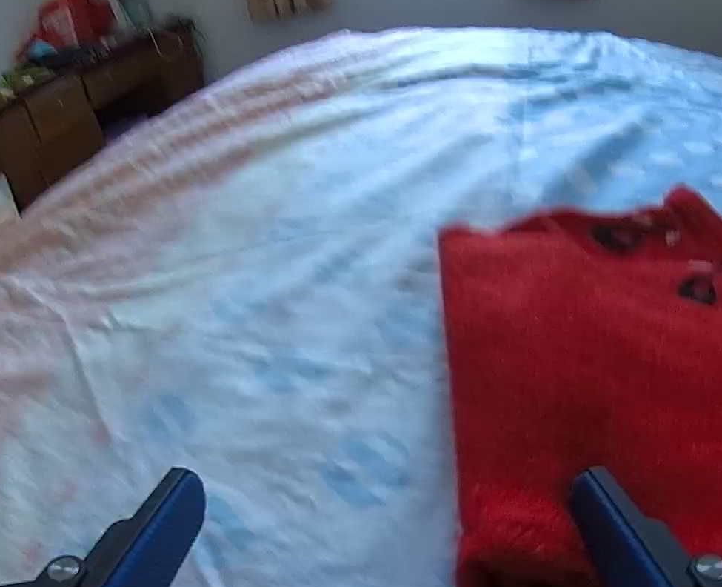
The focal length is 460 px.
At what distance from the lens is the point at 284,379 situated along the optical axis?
179mm

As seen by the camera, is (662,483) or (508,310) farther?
(508,310)

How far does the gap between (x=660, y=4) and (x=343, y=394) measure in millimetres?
2122

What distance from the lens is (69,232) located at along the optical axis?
1.050ft

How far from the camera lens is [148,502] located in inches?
3.46

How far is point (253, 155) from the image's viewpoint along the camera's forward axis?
39.2 cm

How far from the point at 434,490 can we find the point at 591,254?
0.445 feet

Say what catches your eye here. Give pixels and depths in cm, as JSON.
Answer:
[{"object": "wooden desk", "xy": [78, 113], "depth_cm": 137.6}, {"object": "bedsheet", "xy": [191, 356], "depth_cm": 19.8}, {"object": "red sweater", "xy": [716, 402], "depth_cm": 11.1}]

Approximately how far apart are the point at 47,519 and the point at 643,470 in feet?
0.701

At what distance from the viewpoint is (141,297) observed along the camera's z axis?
0.245 meters

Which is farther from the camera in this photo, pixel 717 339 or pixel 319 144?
pixel 319 144

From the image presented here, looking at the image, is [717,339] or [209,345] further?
[209,345]

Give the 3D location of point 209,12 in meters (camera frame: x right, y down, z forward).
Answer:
(-0.774, -1.441, 1.888)

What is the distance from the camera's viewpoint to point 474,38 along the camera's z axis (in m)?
0.852

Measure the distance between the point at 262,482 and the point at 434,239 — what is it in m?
0.154

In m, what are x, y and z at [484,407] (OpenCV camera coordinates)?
(0.036, 0.032, 0.124)

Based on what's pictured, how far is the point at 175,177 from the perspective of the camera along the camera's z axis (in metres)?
0.367

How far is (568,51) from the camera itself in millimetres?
702
